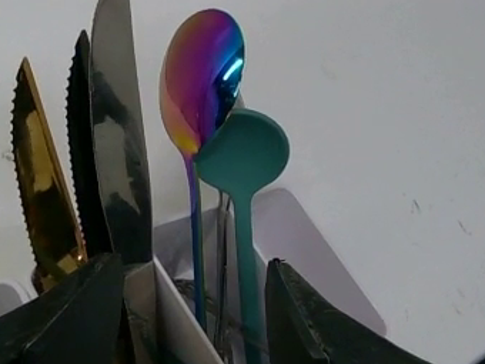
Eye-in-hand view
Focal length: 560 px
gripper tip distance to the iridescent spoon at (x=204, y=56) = 92 millimeters
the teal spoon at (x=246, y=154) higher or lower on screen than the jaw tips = higher
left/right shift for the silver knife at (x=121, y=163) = left: 22 millimeters
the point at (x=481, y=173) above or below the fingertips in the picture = above
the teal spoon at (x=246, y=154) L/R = right
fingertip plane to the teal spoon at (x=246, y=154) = 81 millimeters
